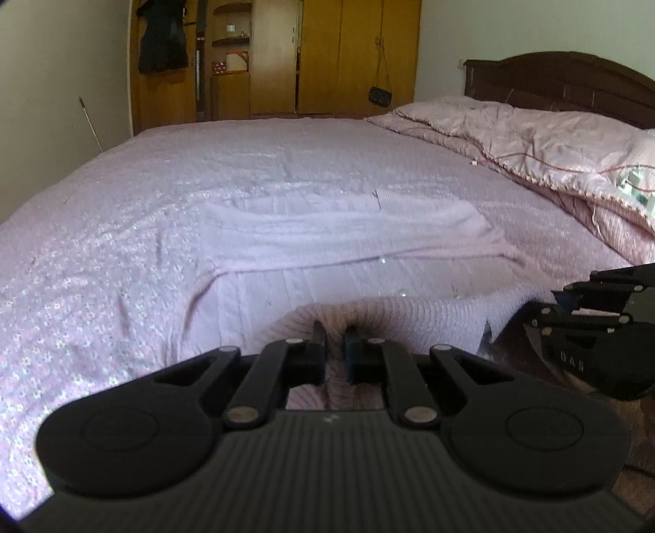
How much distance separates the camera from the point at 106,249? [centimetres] 36.2 centimetres.
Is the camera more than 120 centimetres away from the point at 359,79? Yes.
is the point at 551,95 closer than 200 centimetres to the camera Yes.
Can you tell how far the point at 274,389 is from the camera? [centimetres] 7.1 centimetres.
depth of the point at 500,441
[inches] 1.8 inches.
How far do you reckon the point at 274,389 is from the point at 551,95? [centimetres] 195.8 centimetres.
